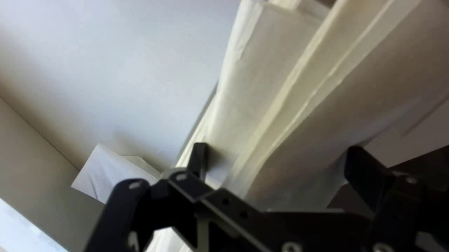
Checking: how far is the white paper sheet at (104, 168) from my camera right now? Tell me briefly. It's roughly 363mm from the lens.
